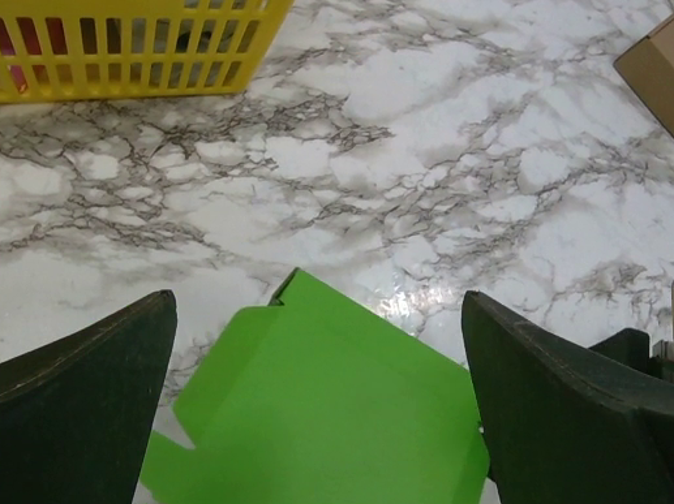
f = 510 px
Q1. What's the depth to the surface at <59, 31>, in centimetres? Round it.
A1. around 32 cm

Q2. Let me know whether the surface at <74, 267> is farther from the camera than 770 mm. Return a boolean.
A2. false

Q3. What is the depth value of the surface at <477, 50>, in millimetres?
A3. around 558 mm

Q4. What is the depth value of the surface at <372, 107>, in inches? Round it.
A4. around 19 in

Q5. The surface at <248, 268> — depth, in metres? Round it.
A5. around 0.40 m

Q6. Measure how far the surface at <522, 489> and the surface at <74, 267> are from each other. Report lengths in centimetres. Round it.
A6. around 34 cm

